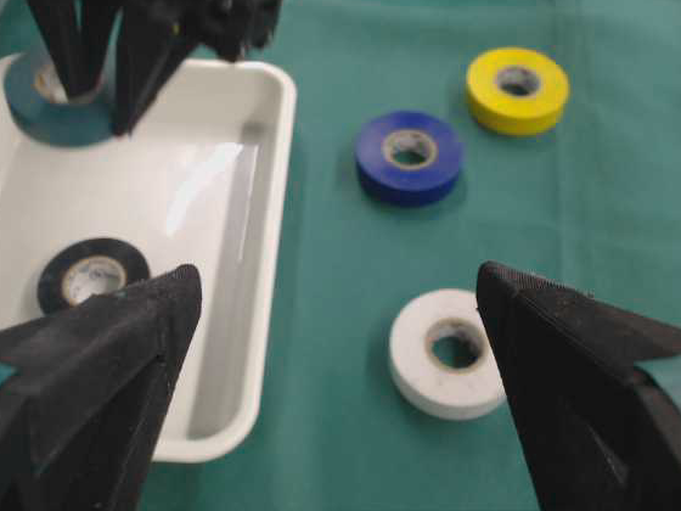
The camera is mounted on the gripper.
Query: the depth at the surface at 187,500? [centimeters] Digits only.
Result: 41.4
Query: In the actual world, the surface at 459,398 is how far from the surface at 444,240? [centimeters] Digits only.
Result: 12.4
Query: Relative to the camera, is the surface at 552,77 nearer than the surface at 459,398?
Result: Nope
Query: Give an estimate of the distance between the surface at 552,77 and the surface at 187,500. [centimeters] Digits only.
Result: 39.7
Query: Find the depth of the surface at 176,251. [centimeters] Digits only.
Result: 50.8
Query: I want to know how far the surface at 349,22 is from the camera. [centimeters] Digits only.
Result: 64.8
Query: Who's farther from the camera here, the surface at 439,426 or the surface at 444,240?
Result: surface at 444,240
